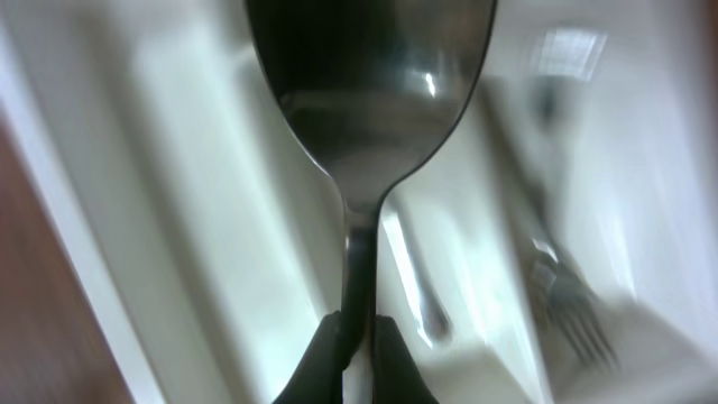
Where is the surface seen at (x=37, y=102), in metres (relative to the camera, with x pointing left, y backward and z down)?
(0.164, -0.186, -0.050)

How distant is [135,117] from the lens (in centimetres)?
23.0

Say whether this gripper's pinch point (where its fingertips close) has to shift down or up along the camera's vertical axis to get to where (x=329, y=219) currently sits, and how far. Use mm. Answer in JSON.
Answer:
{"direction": "up", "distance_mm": 23}

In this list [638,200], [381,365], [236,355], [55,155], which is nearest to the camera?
[381,365]

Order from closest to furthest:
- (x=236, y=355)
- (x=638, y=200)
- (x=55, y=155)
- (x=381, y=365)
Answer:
(x=381, y=365) < (x=55, y=155) < (x=638, y=200) < (x=236, y=355)

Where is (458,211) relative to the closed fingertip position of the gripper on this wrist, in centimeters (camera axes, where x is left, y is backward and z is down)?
(-6.6, -13.8, -2.8)

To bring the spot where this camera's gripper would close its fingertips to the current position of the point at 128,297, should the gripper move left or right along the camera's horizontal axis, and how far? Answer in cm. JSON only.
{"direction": "left", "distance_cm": 12.6}

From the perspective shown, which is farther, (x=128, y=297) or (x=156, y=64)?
(x=156, y=64)

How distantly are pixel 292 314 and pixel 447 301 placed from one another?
10.4 cm

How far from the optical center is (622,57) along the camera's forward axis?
0.643 ft

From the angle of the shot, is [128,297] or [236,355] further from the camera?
[236,355]

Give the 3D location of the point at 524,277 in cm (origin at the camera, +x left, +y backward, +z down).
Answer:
(-11.0, -23.6, 5.0)

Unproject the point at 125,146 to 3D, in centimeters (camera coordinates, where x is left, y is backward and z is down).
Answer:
(14.5, -22.7, -3.4)

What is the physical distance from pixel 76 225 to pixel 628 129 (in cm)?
30.7

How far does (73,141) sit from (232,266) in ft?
0.372

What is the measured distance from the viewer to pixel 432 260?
0.788ft

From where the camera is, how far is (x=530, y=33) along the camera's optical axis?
0.707 ft

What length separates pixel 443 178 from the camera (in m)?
0.230

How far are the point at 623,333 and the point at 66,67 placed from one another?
0.377 m

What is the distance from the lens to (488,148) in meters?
0.228

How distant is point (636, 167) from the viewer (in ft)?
0.690

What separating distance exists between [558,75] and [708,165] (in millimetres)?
90

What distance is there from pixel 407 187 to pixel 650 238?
0.488ft

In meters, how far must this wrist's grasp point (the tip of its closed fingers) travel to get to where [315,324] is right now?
0.159

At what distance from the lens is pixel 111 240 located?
20.1 centimetres

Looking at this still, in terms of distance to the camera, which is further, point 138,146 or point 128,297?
point 138,146

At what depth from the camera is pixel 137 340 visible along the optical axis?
200 mm
